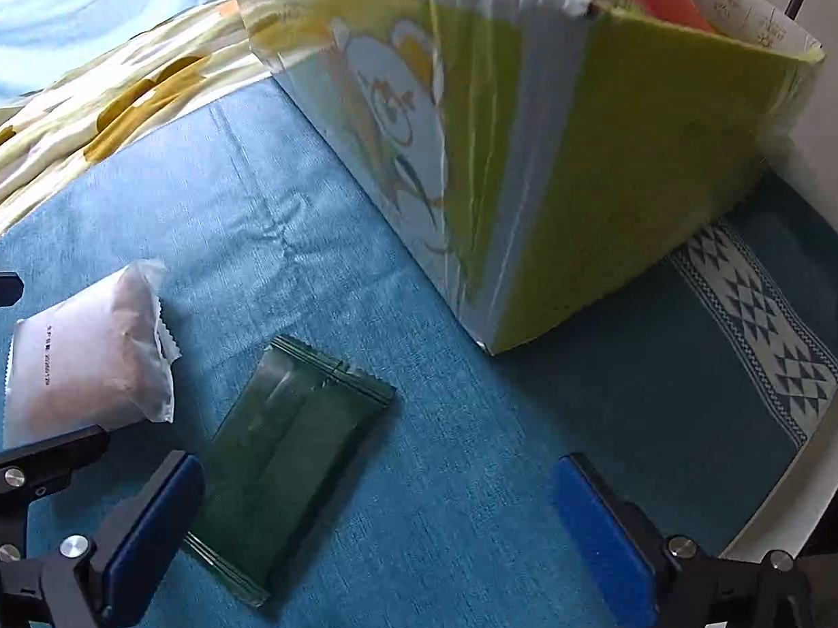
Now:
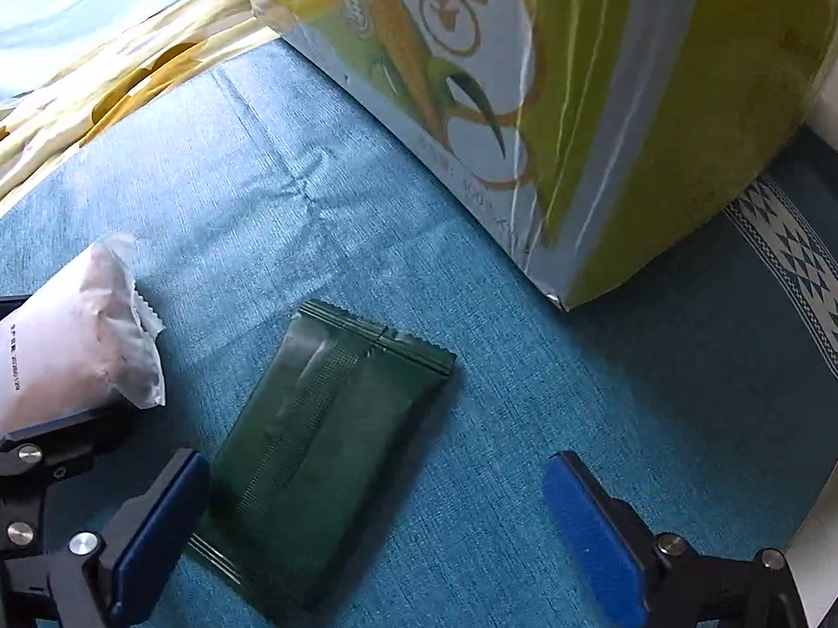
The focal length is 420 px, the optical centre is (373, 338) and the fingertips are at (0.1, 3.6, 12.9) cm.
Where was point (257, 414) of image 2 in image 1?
[233, 428]
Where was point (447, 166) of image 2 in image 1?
[400, 224]
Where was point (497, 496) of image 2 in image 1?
[424, 506]
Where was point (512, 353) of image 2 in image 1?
[445, 388]
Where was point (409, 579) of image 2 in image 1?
[348, 569]
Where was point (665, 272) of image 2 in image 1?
[596, 322]
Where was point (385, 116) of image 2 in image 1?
[355, 171]
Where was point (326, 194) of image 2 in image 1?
[301, 240]
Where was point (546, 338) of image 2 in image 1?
[476, 377]
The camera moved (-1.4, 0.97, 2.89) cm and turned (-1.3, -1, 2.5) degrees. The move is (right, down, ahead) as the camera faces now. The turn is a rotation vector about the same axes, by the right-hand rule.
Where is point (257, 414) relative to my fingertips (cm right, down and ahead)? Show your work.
Same point in image 1: (233, 428)
Lens distortion: too large to triangulate
Depth: about 13.2 cm
Right of the camera: about -3.8 cm
Down from the camera: about 2.5 cm
Offset = (right, down, depth) - fingertips = (-3.8, 2.5, 13.2) - (0.1, 3.6, 12.9) = (-3.9, -1.1, 0.3) cm
Between the fingers? maybe
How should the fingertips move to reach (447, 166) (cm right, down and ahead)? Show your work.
Same point in image 1: (400, 224)
Lens distortion: too large to triangulate
Depth: about 13.2 cm
Right of the camera: about 2.5 cm
Down from the camera: about -5.8 cm
Offset = (right, down, depth) - fingertips = (2.5, -5.8, 13.2) - (0.1, 3.6, 12.9) = (2.4, -9.4, 0.3) cm
Between the fingers? no
